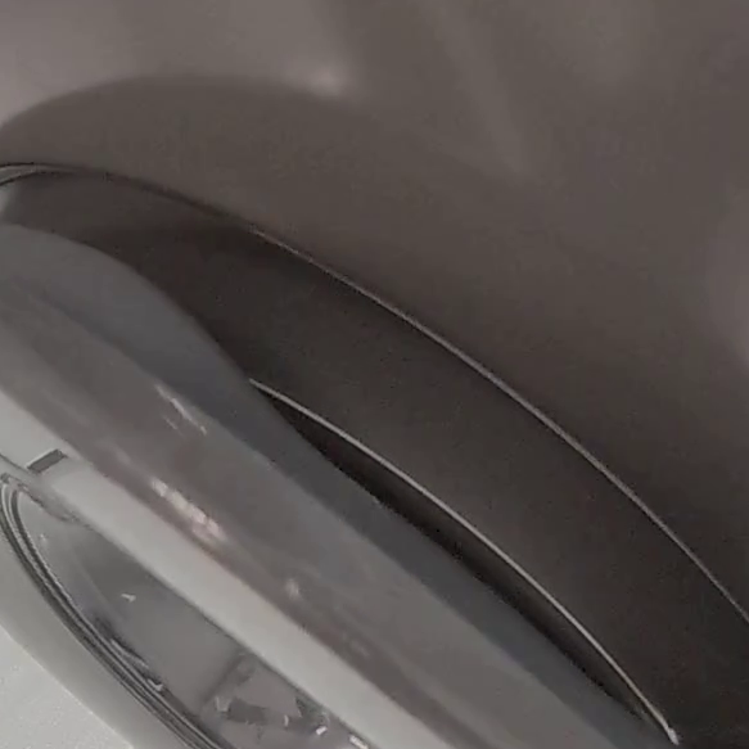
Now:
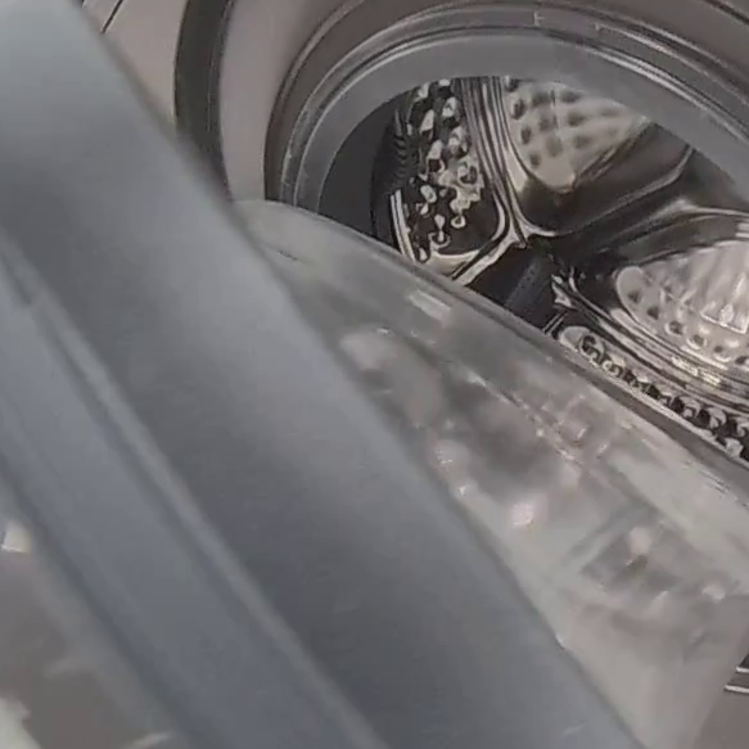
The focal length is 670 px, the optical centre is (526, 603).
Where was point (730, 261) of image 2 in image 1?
hidden
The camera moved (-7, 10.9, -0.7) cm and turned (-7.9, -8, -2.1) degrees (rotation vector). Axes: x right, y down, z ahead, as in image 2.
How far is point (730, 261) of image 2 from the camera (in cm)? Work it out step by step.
Match in image 1: hidden, so can't triangulate
Depth ~ 49.7 cm
